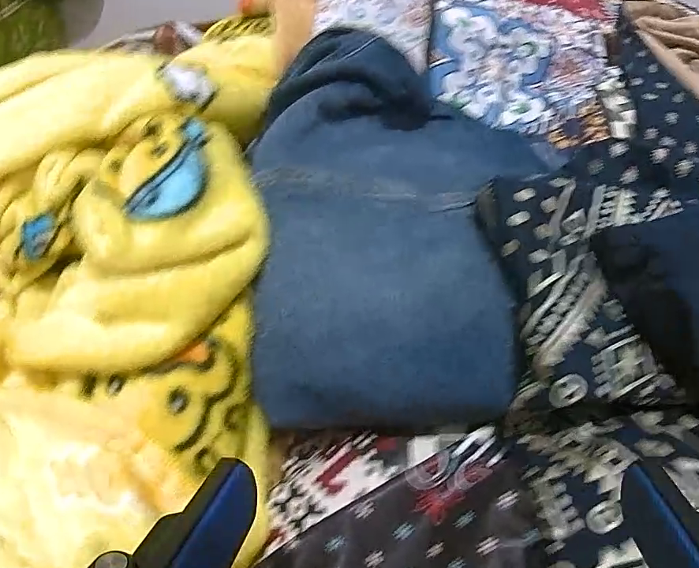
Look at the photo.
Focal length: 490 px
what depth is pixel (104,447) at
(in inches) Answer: 7.0 inches
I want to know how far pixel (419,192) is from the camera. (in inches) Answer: 11.9 inches
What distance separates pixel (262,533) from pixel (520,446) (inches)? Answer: 4.9 inches
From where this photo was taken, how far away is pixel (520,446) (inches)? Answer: 7.8 inches
